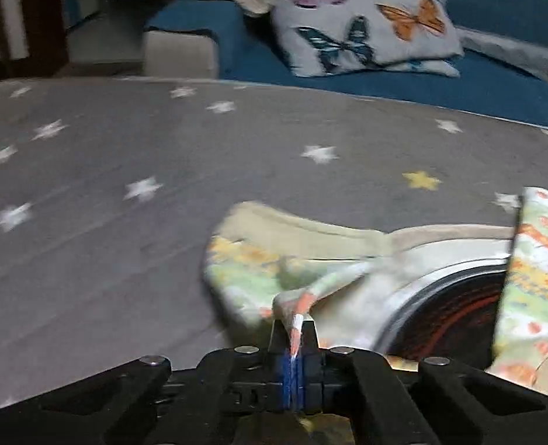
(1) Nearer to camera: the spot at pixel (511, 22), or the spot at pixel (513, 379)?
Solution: the spot at pixel (513, 379)
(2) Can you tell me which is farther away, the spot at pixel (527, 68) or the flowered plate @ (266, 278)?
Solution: There isn't a flowered plate in this view.
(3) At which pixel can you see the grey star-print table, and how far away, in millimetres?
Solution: (56, 188), 300 millimetres
